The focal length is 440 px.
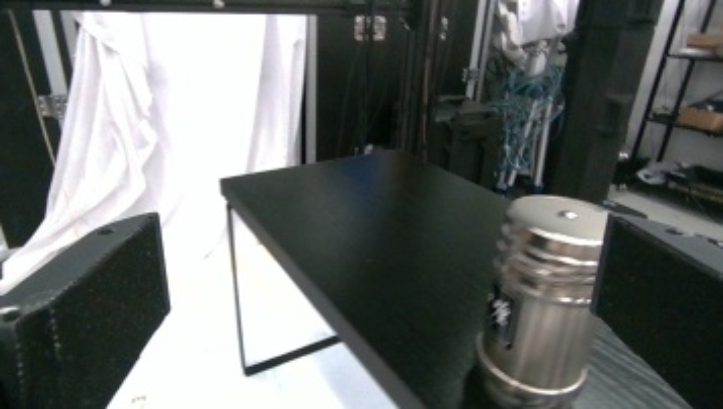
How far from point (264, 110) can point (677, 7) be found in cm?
237.9

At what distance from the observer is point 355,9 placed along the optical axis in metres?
1.27

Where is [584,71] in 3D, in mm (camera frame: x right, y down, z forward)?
(1095, -655, 2218)

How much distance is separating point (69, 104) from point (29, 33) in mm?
253

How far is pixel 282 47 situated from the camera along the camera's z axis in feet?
5.90

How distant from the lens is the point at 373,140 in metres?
2.27

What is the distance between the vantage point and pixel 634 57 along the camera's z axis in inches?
85.61

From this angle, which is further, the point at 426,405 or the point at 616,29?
the point at 616,29

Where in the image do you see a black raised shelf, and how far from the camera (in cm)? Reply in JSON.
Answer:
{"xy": [365, 225], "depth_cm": 32.0}

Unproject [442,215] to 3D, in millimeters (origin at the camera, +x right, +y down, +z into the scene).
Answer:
(61, 8, 340)

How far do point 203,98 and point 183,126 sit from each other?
14.2 cm

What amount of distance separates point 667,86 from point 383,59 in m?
1.99

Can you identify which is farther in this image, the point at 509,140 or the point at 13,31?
the point at 509,140

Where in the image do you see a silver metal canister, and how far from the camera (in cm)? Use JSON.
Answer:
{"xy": [539, 310], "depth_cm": 15.6}

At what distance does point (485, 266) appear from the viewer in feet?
0.91

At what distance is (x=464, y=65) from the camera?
2.49 metres

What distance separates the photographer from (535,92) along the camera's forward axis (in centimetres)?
228.2

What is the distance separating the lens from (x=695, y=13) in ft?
8.79

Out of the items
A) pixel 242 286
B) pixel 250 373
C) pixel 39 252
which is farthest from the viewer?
pixel 39 252
